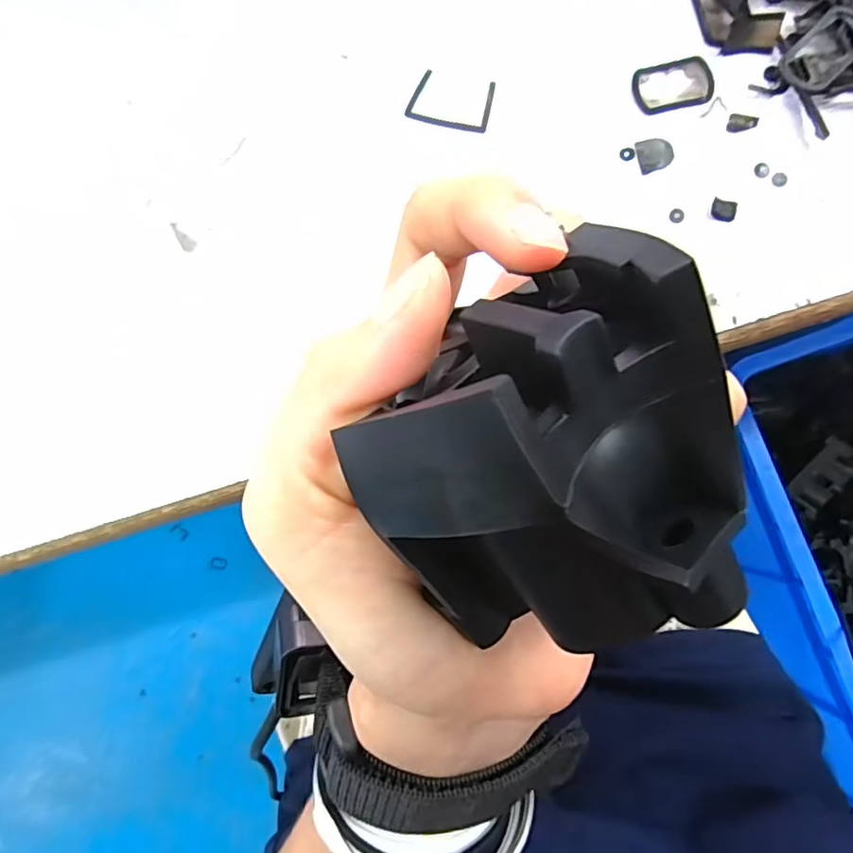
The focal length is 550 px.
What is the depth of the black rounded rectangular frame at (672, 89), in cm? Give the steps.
Edge pixels: (632, 95), (713, 77)
Real size: about 2.6 cm
Apparent size = sqrt((713 - 632)^2 + (95 - 77)^2) = 83 px
Distance = focal length * real size / apparent size = 550 * 2.6 / 83 = 17.2 cm
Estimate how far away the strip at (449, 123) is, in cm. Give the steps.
Edge pixels: (412, 94), (492, 109)
Real size: about 2.7 cm
Apparent size = sqrt((492 - 412)^2 + (109 - 94)^2) = 81 px
Distance = focal length * real size / apparent size = 550 * 2.7 / 81 = 18.3 cm
